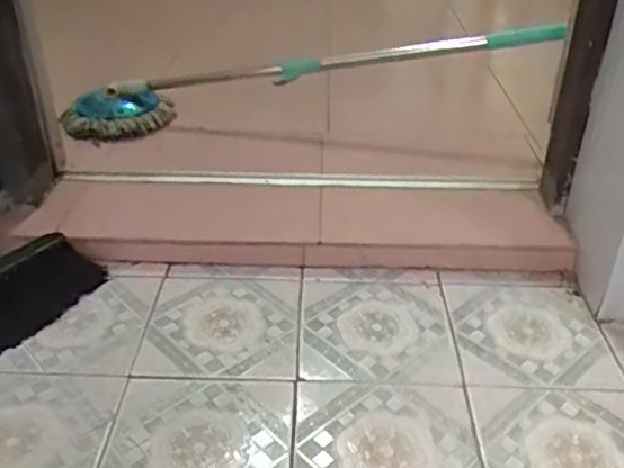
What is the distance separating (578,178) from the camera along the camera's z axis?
1002mm

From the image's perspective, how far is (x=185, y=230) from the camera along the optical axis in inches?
45.79

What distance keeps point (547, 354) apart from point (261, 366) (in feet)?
1.213

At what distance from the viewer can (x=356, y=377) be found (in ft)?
2.661

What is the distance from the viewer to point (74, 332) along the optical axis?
884 millimetres

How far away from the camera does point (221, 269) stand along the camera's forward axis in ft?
3.247

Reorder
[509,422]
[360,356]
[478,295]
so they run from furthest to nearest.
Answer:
[478,295] > [360,356] > [509,422]

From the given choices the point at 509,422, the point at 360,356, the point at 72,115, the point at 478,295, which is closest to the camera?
the point at 509,422

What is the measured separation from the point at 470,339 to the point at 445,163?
542mm

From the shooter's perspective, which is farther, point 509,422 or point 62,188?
point 62,188

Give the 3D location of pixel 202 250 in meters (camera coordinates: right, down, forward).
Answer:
(-0.172, 0.026, 1.015)

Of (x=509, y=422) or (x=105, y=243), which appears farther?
(x=105, y=243)

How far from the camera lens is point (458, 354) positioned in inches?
33.33

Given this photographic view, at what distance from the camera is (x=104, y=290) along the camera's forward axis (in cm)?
94.0

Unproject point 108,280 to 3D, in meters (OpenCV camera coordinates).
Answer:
(-0.300, 0.069, 0.959)

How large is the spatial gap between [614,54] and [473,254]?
1.127ft

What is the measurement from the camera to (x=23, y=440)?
2.357ft

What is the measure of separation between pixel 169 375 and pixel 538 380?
45.8 centimetres

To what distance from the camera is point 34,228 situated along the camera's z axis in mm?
1033

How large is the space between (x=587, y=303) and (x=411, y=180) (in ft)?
1.151

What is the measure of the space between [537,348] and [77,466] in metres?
0.577

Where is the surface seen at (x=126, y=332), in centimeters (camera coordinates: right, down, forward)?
(-24.8, 13.2, 87.0)

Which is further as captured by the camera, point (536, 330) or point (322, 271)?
point (322, 271)
